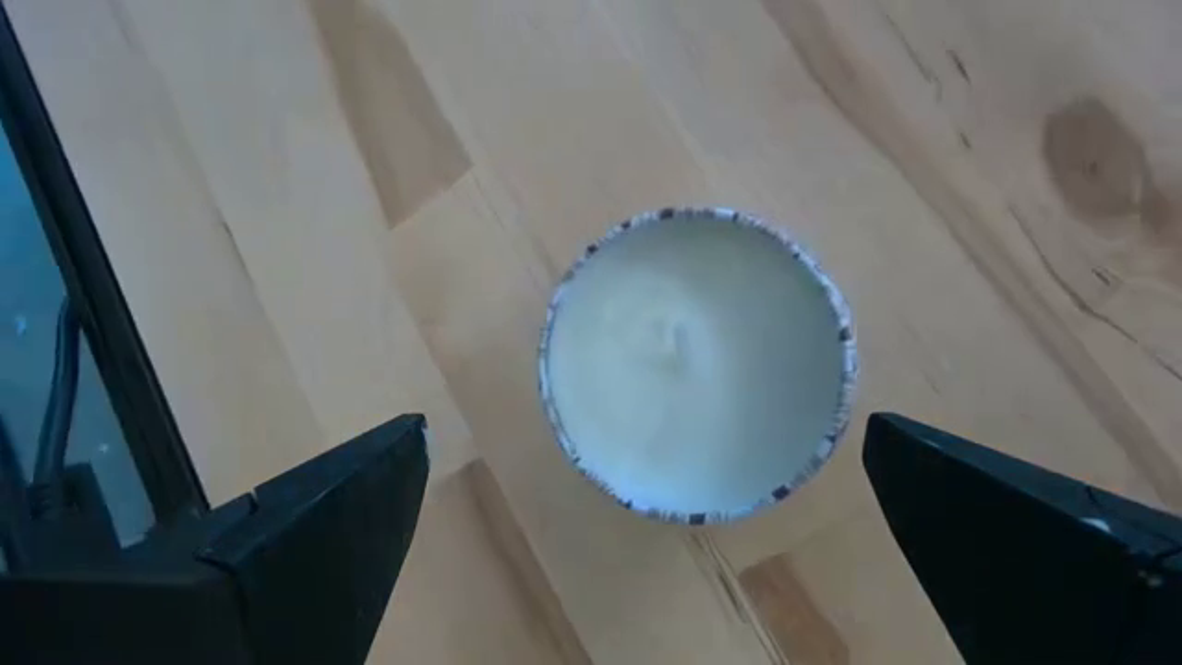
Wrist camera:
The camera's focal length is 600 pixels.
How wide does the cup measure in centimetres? About 6.0 centimeters
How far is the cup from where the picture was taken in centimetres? About 11.8 centimeters
